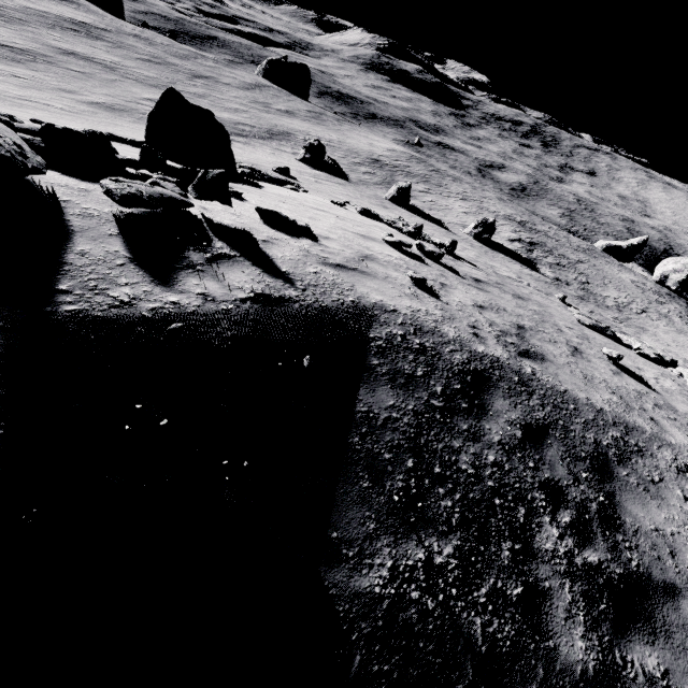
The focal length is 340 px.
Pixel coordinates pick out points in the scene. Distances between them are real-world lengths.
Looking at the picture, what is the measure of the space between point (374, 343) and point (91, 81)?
168 ft

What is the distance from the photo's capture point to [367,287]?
5922 millimetres

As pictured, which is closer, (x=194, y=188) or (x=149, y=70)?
(x=194, y=188)

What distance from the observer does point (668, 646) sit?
332 centimetres

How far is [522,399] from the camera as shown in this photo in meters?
5.37

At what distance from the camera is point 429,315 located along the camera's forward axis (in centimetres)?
609

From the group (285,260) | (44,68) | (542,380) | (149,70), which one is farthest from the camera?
(149,70)

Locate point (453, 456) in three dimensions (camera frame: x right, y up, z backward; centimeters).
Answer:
(130, -134, -409)

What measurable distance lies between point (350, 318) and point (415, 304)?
181 cm

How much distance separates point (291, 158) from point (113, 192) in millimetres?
38064

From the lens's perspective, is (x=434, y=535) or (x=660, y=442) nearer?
(x=434, y=535)

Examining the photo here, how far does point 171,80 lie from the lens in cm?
5012

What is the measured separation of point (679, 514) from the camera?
4.84m

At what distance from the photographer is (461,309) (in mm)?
7438

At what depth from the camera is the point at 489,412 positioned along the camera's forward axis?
4863 mm

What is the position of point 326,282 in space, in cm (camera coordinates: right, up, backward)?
(-28, 97, -538)

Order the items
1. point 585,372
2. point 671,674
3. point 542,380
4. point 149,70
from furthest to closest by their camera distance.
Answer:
point 149,70
point 585,372
point 542,380
point 671,674

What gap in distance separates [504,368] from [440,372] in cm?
147

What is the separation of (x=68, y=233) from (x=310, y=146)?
3951 centimetres

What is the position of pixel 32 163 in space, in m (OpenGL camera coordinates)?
(-3.62, 2.09, -4.00)

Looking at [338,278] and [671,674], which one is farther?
[338,278]

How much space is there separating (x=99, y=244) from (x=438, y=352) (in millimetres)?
4624

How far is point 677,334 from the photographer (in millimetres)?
30734
